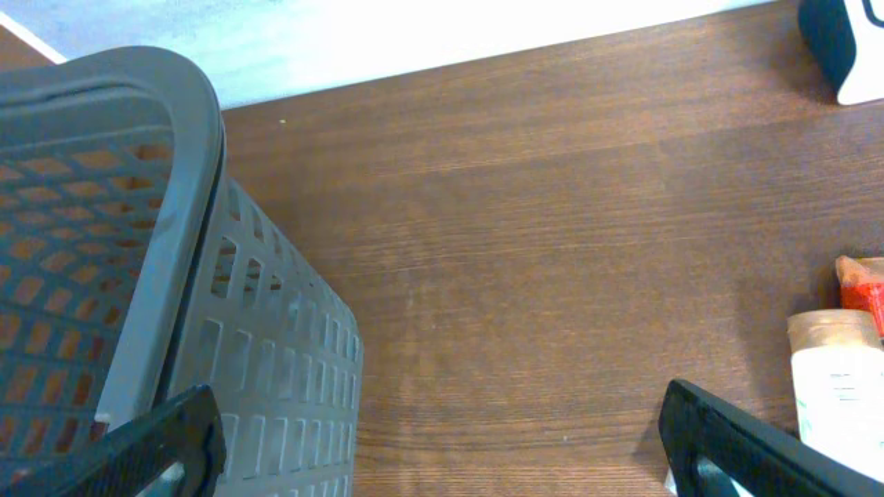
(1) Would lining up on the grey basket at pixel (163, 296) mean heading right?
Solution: No
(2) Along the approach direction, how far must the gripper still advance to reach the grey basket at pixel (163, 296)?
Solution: 5.0 centimeters
